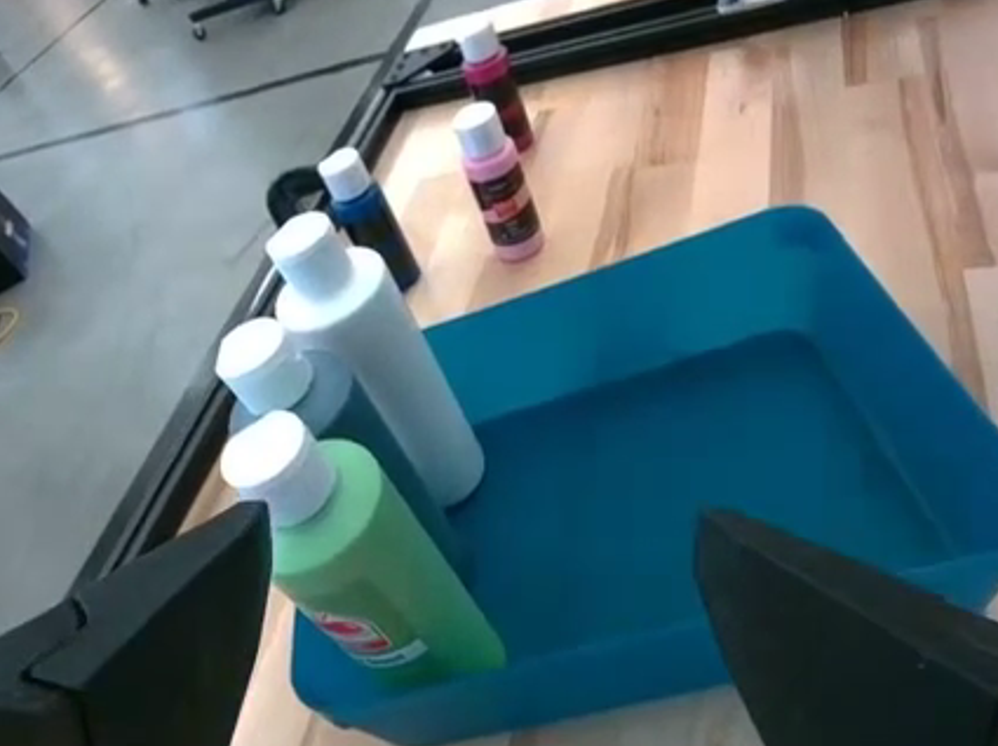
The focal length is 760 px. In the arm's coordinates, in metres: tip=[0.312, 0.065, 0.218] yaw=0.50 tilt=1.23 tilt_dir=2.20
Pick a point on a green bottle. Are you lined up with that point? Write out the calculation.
Green bottle: pixel (365, 573)
Where the gripper would land if lowered vertically: below the image
Offset right in the image ≈ -0.061 m
Offset up in the image ≈ 0.071 m
Image right, in the arm's axes = (cos(yaw), sin(yaw)) = (cos(0.50), sin(0.50)) = (0.878, 0.479)
Image up, in the arm's axes = (-sin(yaw), cos(yaw)) = (-0.479, 0.878)
Move = offset right · image right + offset up · image up = -0.061 · (0.878, 0.479) + 0.071 · (-0.479, 0.878) = (-0.088, 0.033) m
Goal = tip + move = (0.312, 0.065) + (-0.088, 0.033) = (0.224, 0.098) m
Length of the move = √((-0.088)² + 0.033²) = 0.094 m
Lined up (within 0.02 m)? 0.094 ≥ 0.02, so no
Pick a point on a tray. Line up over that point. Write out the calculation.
Tray: pixel (715, 376)
Where the gripper would land if lowered vertically: below the image
Offset right in the image ≈ 0.077 m
Offset up in the image ≈ 0.225 m
Image right, in the arm's axes = (cos(yaw), sin(yaw)) = (cos(0.50), sin(0.50)) = (0.878, 0.479)
Image up, in the arm's axes = (-sin(yaw), cos(yaw)) = (-0.479, 0.878)
Move = offset right · image right + offset up · image up = 0.077 · (0.878, 0.479) + 0.225 · (-0.479, 0.878) = (-0.040, 0.234) m
Goal = tip + move = (0.312, 0.065) + (-0.040, 0.234) = (0.272, 0.299) m
Length of the move = √((-0.040)² + 0.234²) = 0.237 m
Already lined up (within 0.02 m)? 0.237 ≥ 0.02, so no
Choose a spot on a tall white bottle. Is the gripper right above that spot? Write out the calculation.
Tall white bottle: pixel (344, 310)
Where the gripper would land if lowered vertically: below the image
Offset right in the image ≈ -0.064 m
Offset up in the image ≈ 0.177 m
Image right, in the arm's axes = (cos(yaw), sin(yaw)) = (cos(0.50), sin(0.50)) = (0.878, 0.479)
Image up, in the arm's axes = (-sin(yaw), cos(yaw)) = (-0.479, 0.878)
Move = offset right · image right + offset up · image up = -0.064 · (0.878, 0.479) + 0.177 · (-0.479, 0.878) = (-0.141, 0.125) m
Goal = tip + move = (0.312, 0.065) + (-0.141, 0.125) = (0.171, 0.190) m
Length of the move = √((-0.141)² + 0.125²) = 0.188 m
Lined up (within 0.02 m)? 0.188 ≥ 0.02, so no
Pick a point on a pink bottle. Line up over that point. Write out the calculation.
Pink bottle: pixel (489, 153)
Where the gripper would land if lowered vertically: below the image
Offset right in the image ≈ -0.003 m
Offset up in the image ≈ 0.365 m
Image right, in the arm's axes = (cos(yaw), sin(yaw)) = (cos(0.50), sin(0.50)) = (0.878, 0.479)
Image up, in the arm's axes = (-sin(yaw), cos(yaw)) = (-0.479, 0.878)
Move = offset right · image right + offset up · image up = -0.003 · (0.878, 0.479) + 0.365 · (-0.479, 0.878) = (-0.177, 0.319) m
Goal = tip + move = (0.312, 0.065) + (-0.177, 0.319) = (0.135, 0.384) m
Length of the move = √((-0.177)² + 0.319²) = 0.365 m
Already lined up (within 0.02 m)? 0.365 ≥ 0.02, so no
